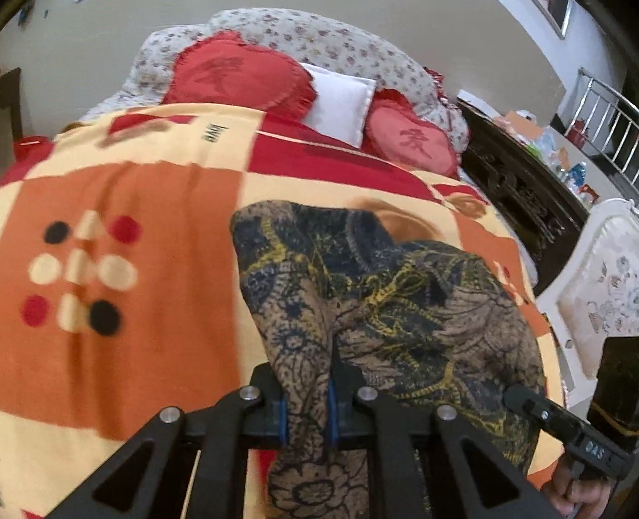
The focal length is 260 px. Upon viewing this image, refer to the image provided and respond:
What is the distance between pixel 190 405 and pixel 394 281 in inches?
6.26

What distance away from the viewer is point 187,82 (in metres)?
0.499

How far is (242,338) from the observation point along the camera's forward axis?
0.626 feet

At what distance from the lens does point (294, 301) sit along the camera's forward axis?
0.314 ft

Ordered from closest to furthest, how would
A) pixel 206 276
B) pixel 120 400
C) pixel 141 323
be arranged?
pixel 120 400
pixel 141 323
pixel 206 276

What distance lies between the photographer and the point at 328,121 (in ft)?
2.135

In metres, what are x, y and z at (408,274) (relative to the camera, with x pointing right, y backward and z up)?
(0.053, -0.149, -0.008)

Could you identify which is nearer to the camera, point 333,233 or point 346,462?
point 346,462

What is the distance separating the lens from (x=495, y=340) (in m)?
0.141

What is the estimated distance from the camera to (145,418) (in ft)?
0.401

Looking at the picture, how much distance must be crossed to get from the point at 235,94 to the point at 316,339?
631 millimetres

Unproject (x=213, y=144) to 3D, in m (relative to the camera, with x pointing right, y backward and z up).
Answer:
(-0.127, -0.277, 0.144)

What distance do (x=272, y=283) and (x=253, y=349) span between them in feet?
0.370

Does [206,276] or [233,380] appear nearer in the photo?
[233,380]

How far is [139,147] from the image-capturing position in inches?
9.19

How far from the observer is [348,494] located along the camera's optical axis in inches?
2.76

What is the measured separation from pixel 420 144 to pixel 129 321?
898 mm

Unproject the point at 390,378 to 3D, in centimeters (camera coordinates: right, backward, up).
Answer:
(3.6, -11.6, -5.8)

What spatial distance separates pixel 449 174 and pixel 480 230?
0.473m

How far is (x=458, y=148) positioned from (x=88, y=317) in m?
1.286

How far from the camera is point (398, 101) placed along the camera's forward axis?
2.598 ft

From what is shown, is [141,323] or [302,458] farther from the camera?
[141,323]

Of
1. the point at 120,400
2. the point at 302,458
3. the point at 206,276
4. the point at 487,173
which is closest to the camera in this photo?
the point at 302,458
